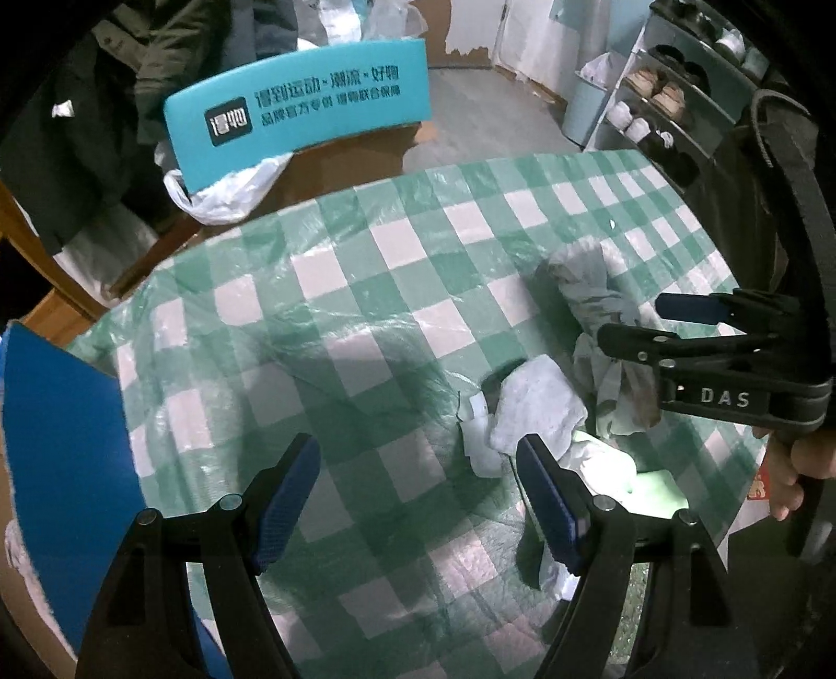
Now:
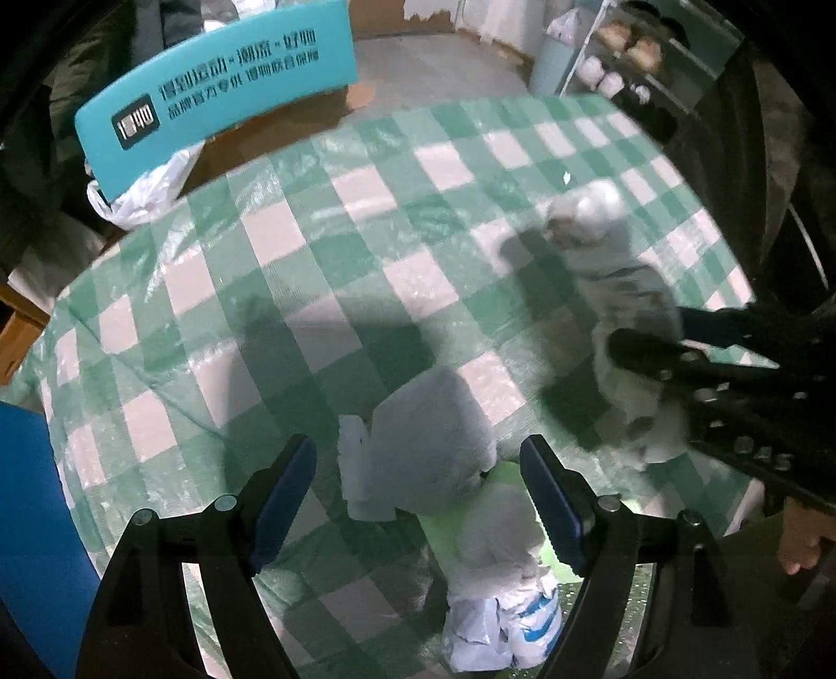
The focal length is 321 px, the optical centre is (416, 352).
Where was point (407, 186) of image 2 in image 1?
[500, 222]
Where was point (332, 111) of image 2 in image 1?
[401, 143]
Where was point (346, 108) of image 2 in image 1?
[413, 141]
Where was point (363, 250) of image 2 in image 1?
[472, 268]
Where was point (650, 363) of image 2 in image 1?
moved
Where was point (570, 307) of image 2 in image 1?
hidden
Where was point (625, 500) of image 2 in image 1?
[659, 475]
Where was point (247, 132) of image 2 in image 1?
[330, 152]
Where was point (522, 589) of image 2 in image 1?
hidden
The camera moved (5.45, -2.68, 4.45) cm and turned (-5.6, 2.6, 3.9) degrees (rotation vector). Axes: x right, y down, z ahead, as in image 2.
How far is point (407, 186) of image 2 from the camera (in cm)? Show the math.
Same point in image 1: (500, 222)
Lens distortion: too large to triangulate
Depth ≈ 18.2 cm
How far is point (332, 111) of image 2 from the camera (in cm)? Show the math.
Same point in image 1: (401, 143)
Lens distortion: too large to triangulate
Depth ≈ 34.5 cm
